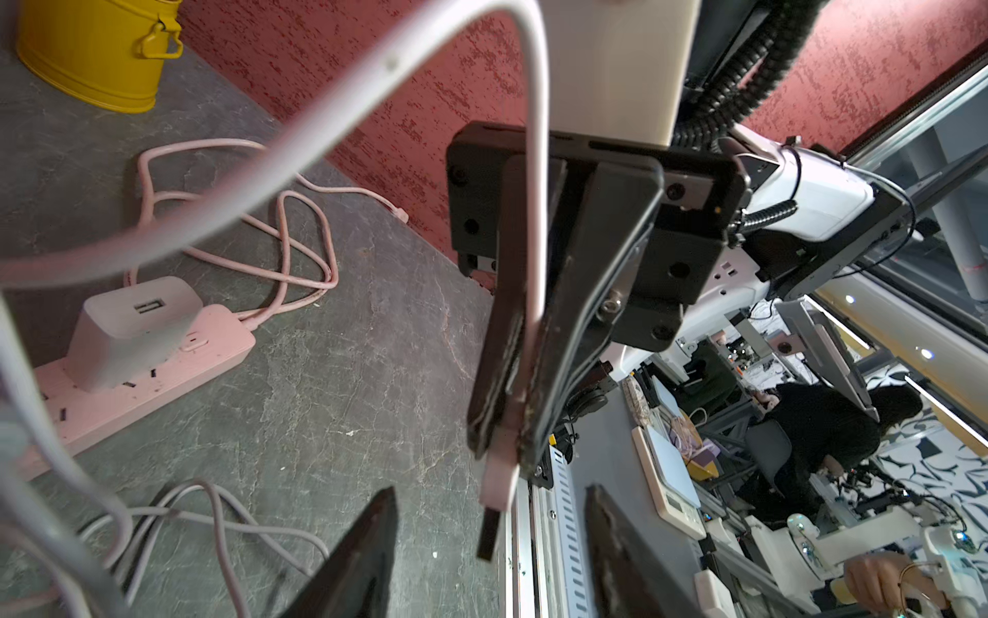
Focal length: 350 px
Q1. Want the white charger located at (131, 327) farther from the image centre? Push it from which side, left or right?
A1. right

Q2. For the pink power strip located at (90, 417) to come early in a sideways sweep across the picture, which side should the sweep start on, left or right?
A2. left

